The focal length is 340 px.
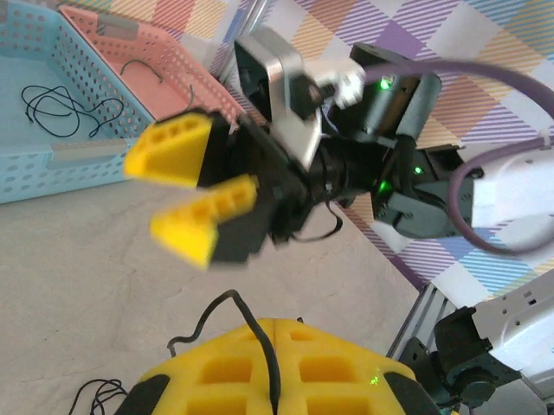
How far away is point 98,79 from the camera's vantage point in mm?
480

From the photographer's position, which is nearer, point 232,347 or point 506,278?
point 232,347

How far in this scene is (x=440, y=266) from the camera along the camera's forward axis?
2.362 ft

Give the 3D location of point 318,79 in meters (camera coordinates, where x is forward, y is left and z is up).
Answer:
(0.181, -0.025, 0.069)

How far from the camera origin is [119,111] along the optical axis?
47.1cm

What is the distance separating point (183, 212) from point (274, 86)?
0.085m

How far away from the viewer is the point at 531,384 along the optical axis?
658mm

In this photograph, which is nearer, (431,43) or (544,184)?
(544,184)

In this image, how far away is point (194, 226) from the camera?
18.1 cm

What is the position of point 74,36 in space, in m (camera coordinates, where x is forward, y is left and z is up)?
(0.489, 0.288, 0.251)

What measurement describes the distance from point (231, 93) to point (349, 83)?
2.558 ft

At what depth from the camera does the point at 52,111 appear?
467mm

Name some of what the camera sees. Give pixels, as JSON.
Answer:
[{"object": "thin black cable", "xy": [242, 307]}]

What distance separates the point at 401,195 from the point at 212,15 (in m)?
0.709

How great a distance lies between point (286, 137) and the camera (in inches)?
8.26

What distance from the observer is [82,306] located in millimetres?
319

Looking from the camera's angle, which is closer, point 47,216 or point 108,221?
point 47,216
